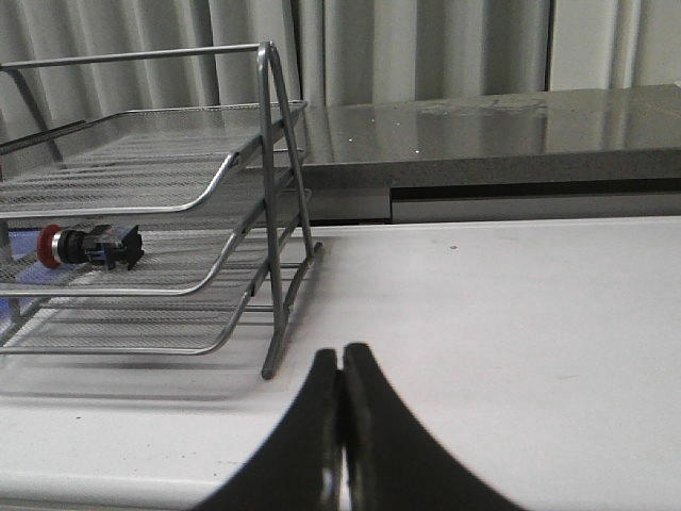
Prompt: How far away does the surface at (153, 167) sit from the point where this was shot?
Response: From where the picture was taken, the surface at (153, 167) is about 52.3 cm away.

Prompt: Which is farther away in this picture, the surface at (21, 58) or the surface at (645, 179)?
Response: Of the surface at (21, 58) and the surface at (645, 179), the one farther from the camera is the surface at (21, 58).

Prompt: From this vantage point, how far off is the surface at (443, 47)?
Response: Seen from the camera, the surface at (443, 47) lies at a depth of 119.0 cm.

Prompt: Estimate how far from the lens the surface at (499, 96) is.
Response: The surface at (499, 96) sits 117.4 cm from the camera.

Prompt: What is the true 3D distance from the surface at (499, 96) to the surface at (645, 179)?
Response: The direct distance between the surface at (499, 96) and the surface at (645, 179) works out to 54.4 cm.

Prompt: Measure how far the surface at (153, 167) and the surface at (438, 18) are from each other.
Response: The direct distance between the surface at (153, 167) and the surface at (438, 18) works out to 86.2 cm.

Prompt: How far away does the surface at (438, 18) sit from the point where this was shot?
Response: The surface at (438, 18) is at a depth of 115.9 cm.

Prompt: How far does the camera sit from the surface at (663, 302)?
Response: The distance between the lens and the surface at (663, 302) is 51.2 cm.

